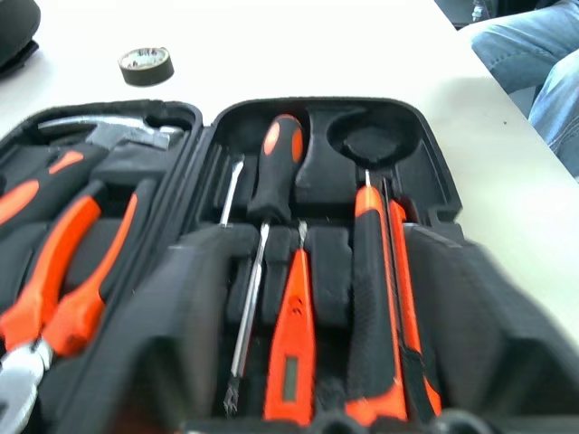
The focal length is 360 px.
1. Is it correct to say that the screwdriver handle at pixel (282, 149) sits farther from the camera than the tape measure at pixel (146, 67)?
no
2. After turning the printed photo 360 degrees, which side of the tape measure at pixel (146, 67) is the screwdriver handle at pixel (282, 149) on, left or right?
right
3. Assuming the lens faces north, is the screwdriver handle at pixel (282, 149) east or west of the tape measure at pixel (146, 67)?
east
4. When painting this scene from back to front, would the screwdriver handle at pixel (282, 149) be painted before the tape measure at pixel (146, 67)?
no
